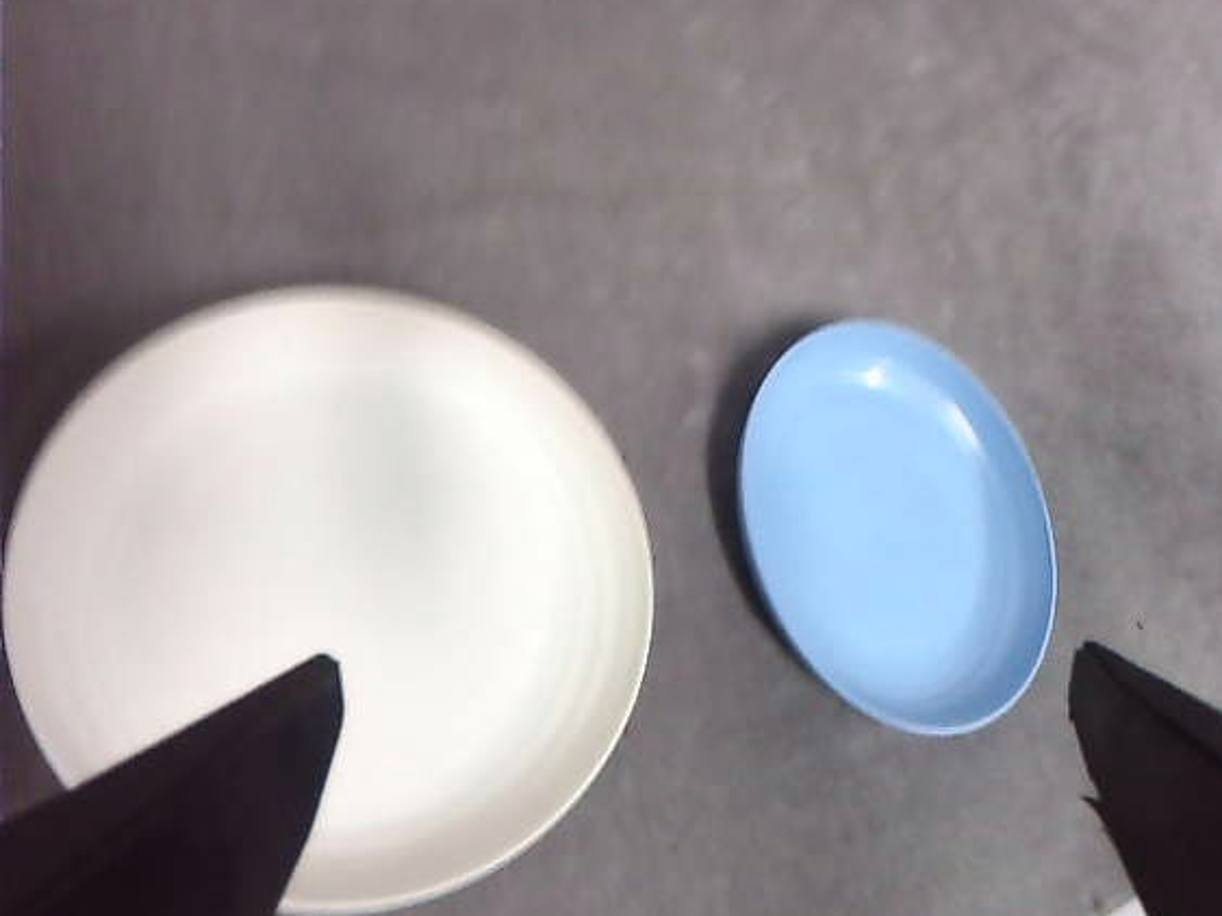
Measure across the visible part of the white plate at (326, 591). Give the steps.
Actual size ≈ 20.5 cm
Edge pixels: (57, 426), (611, 752)
Size in the image = √((611 − 57)² + (752 − 426)²) = 643 px
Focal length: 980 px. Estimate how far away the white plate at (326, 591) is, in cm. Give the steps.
Depth = focal length × actual size ÷ size in the image = 980 × 20.5 ÷ 643 = 31.2 cm
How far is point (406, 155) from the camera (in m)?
0.412
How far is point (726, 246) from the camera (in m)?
0.495
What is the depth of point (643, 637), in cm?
37.7
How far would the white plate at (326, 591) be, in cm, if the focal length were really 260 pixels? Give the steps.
Depth = focal length × actual size ÷ size in the image = 260 × 20.5 ÷ 643 = 8.3 cm
